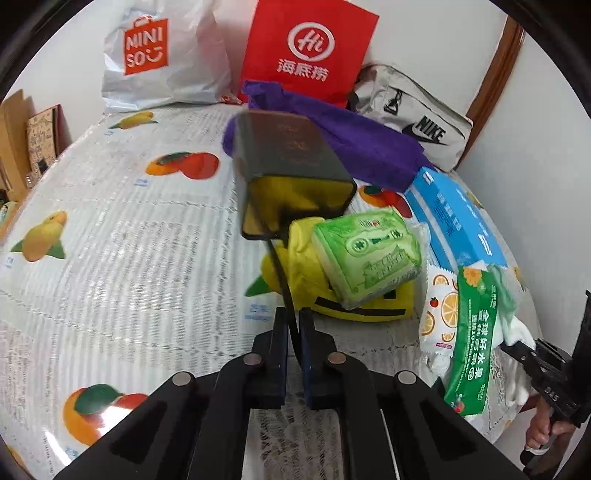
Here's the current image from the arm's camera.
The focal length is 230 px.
- Can you estimate how far the spot at (218, 204) is from the spot at (199, 244)? I need it in inches. Tell me briefly.
- Best guess: 1.9 inches.
- how far away is the spot at (395, 218) from the camera in this shot
I need it in inches. Tell me briefly.
- I'd estimate 5.7 inches.
- Please determine how far apart the spot at (115, 307) and the spot at (395, 218) are. I need it in inches. Tell me briefly.
- Around 7.8 inches, point to point.
- need distance the spot at (329, 429) to the spot at (323, 143)
I need it in inches. Tell me briefly.
- Looks like 8.3 inches.
- For this image, determine the depth of the spot at (115, 307). I need it in inches. Tell me briefly.
- It's roughly 4.4 inches from the lens.
- Give me the depth of the spot at (325, 122). I need it in inches. Tell me briefly.
- It's 14.3 inches away.
- What distance separates the spot at (218, 204) from the camera? I need it in inches. Tell me briefly.
- The camera is 7.4 inches from the spot at (218, 204).
